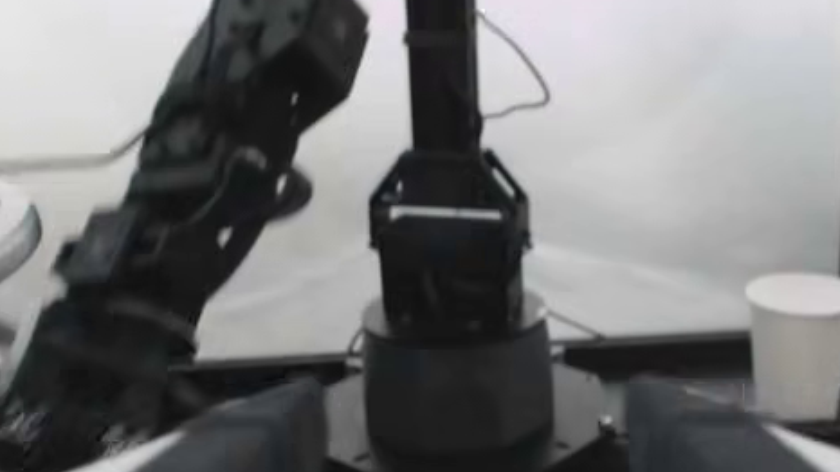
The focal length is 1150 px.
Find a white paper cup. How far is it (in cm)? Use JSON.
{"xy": [806, 314], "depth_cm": 72.9}
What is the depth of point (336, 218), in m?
1.012
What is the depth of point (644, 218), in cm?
97.6
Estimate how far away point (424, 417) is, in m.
0.683
